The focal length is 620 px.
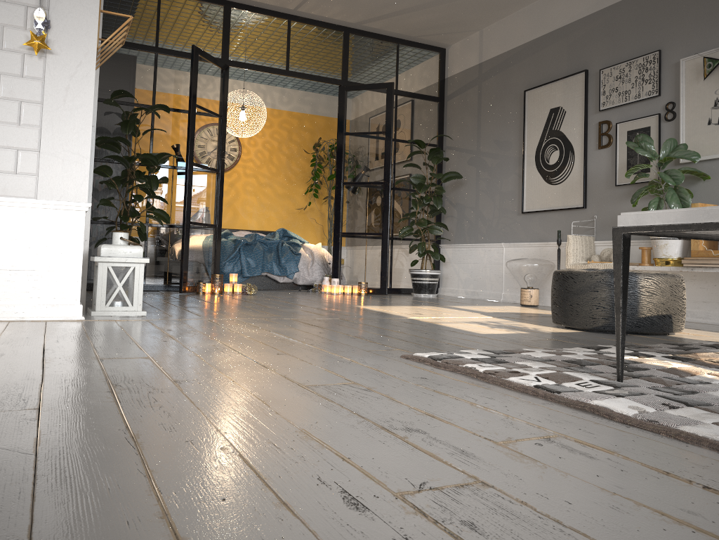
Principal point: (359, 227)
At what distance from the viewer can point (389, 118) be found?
6.74 metres

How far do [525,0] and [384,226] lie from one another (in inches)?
105

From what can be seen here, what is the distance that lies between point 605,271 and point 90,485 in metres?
3.04

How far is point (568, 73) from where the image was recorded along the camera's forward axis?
5742 millimetres

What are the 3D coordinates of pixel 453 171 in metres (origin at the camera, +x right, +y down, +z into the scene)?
(1.10, -0.66, 7.32)

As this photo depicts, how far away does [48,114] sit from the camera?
3.12 metres

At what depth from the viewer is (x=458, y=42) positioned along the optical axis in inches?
290

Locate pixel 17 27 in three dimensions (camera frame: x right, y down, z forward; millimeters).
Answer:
(-1693, -987, 3073)

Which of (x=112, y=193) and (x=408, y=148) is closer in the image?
(x=112, y=193)

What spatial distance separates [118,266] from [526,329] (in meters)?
2.30

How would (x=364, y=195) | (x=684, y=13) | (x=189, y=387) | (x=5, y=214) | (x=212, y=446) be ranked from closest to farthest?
(x=212, y=446) < (x=189, y=387) < (x=5, y=214) < (x=684, y=13) < (x=364, y=195)

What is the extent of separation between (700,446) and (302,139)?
8705mm

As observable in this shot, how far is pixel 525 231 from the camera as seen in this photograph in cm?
614

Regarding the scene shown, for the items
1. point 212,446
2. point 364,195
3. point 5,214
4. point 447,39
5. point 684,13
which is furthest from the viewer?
point 447,39

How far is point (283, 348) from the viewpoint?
2391mm

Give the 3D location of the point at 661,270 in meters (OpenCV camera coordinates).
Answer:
(2.14, 0.30, 4.40)

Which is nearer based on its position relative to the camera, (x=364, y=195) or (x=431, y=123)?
(x=364, y=195)

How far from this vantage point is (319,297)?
598cm

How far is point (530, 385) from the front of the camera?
1.69 meters

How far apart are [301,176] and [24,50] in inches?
257

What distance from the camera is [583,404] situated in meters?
1.48

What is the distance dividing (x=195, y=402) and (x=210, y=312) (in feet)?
8.09
